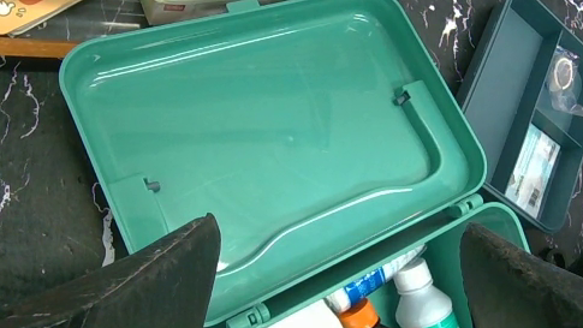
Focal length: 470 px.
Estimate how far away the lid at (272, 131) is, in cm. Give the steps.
Actual size ~ 15.6 cm
Opposite edges: (216, 17), (336, 262)
Size in pixels = sqrt((336 - 216)**2 + (262 - 17)**2) = 273 px
Distance = focal length * actual size / size in pixels = 470 * 15.6 / 273 = 26.9 cm
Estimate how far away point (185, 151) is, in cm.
25.9
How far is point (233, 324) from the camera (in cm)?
21.1
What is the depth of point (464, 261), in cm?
14.1
